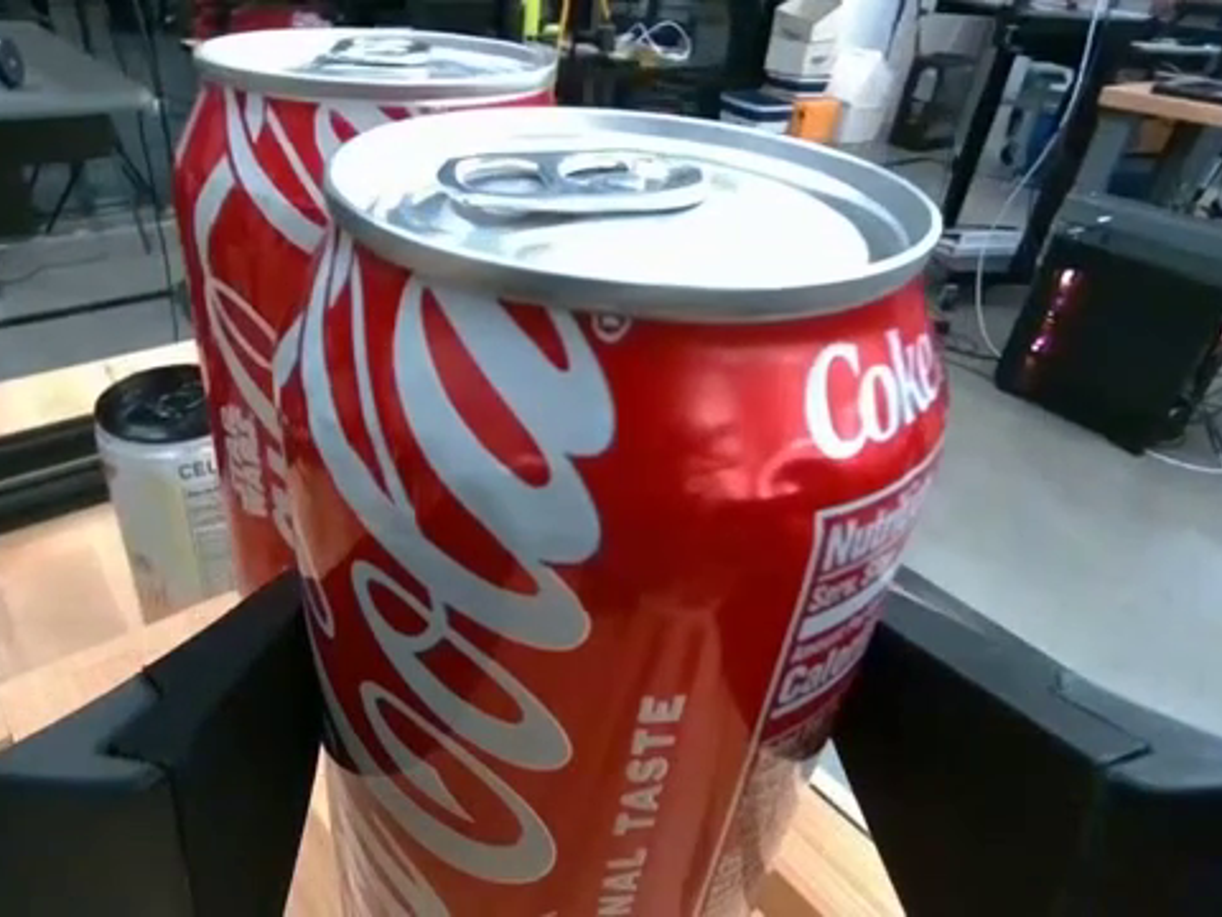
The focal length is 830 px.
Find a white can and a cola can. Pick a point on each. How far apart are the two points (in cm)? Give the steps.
White can: pixel (154, 444), depth ≈ 28.4 cm
Cola can: pixel (612, 393), depth ≈ 5.6 cm
Offset across the image ≈ 13.0 cm
Depth offset = 28.4 − 5.6 = 22.8 cm
Distance = √(offset across the image² + depth offset²) = √(13.0² + 22.8²) = 26.2 cm
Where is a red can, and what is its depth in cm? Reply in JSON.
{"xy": [301, 85], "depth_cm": 10.5}
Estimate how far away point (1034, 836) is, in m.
0.063
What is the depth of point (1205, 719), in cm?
148.4
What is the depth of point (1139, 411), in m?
2.173
